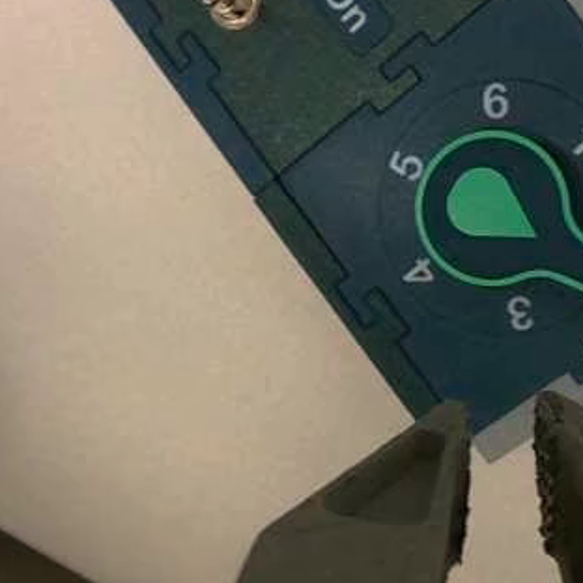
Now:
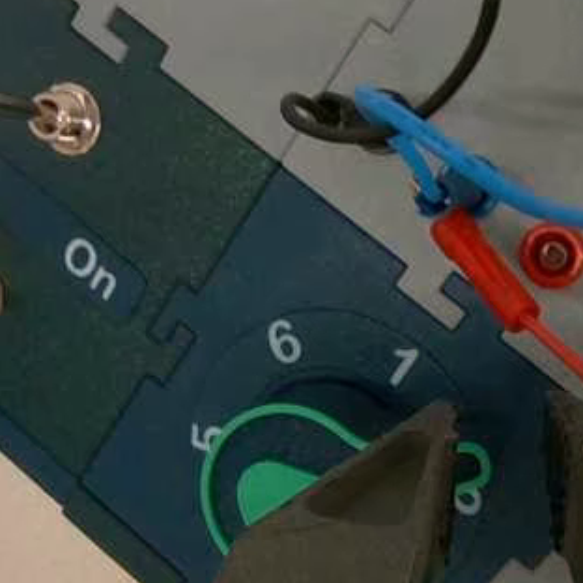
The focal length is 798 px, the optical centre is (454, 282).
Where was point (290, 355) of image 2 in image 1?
[497, 113]
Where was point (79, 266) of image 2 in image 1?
[337, 0]
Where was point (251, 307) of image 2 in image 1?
[476, 67]
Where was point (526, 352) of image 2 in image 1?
out of view
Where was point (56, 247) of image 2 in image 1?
out of view
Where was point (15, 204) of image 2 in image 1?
out of view
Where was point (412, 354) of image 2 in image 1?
out of view
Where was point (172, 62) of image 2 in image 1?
out of view
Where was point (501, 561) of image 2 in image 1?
out of view
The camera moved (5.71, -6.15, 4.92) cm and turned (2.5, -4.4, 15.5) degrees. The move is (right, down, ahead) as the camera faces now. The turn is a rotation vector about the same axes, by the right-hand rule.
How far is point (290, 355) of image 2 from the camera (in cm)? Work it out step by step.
In image 1: (497, 113)
Lens distortion: small
Without the rotation = (497, 113) rotated by (-2.5, 4.4, -15.5) degrees = (515, 134)
Disparity in x = 515 - 290 = 225 px
Pixels from centre = 515 - 454 = 61 px
Depth = (focal length · move right - pixels from centre · move ahead) / disparity = (798 · 5.71 - 61 · 4.92) / 225 = (4556.58 - 300.12) / 225 = 4256.46 / 225 = 18.9 cm
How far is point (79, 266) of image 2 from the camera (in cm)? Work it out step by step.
In image 1: (337, 0)
Lens distortion: small
Without the rotation = (337, 0) rotated by (-2.5, 4.4, -15.5) degrees = (335, 73)
Disparity in x = 335 - 79 = 256 px
Pixels from centre = 335 - 454 = -119 px
Depth = (focal length · move right - pixels from centre · move ahead) / disparity = (798 · 5.71 - (-119) · 4.92) / 256 = (4556.58 - (-585.48)) / 256 = 5142.06 / 256 = 20.1 cm
